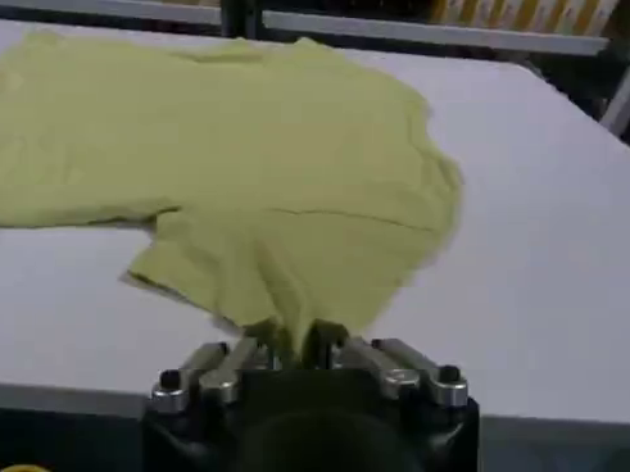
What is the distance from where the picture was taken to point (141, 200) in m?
0.303

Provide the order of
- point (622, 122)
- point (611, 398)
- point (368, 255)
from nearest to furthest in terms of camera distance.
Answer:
point (611, 398) < point (368, 255) < point (622, 122)

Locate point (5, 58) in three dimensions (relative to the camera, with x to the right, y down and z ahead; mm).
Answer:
(-368, -211, 480)

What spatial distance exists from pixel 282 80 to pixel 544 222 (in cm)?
32.8

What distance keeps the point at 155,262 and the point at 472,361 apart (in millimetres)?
193

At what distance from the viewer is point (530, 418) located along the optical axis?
214mm

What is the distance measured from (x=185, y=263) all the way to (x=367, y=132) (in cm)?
24.8

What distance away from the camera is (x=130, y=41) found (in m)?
0.585

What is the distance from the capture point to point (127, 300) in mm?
236

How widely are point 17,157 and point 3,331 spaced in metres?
0.181

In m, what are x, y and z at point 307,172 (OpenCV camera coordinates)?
(-0.007, -0.053, 0.361)

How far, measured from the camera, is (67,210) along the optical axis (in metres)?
0.285

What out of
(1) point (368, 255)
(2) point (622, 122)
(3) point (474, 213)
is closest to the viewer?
(1) point (368, 255)

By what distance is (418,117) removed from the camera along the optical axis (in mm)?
475

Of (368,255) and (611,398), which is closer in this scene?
(611,398)

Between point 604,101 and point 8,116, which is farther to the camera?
point 604,101

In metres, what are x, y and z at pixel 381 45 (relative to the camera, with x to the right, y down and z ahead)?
(0.196, -0.568, 1.292)

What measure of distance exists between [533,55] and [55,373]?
1.501 metres

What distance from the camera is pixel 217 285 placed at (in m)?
0.250

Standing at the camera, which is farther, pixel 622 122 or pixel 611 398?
pixel 622 122

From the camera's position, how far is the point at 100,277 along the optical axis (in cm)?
24.6

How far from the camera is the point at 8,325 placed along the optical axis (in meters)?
0.213

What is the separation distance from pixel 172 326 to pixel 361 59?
52.6 cm
